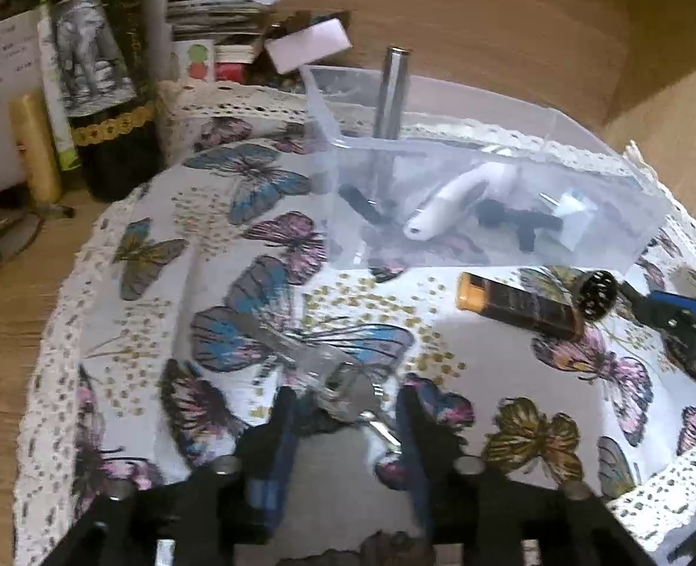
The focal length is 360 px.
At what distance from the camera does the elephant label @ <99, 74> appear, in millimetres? about 158 millimetres
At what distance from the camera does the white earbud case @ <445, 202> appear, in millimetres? about 165 millimetres
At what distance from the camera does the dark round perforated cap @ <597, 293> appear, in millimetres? about 183 millimetres
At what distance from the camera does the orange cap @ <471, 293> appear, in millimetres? about 176 millimetres
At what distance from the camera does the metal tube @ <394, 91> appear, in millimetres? about 177 millimetres
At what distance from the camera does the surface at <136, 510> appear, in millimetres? about 56 millimetres
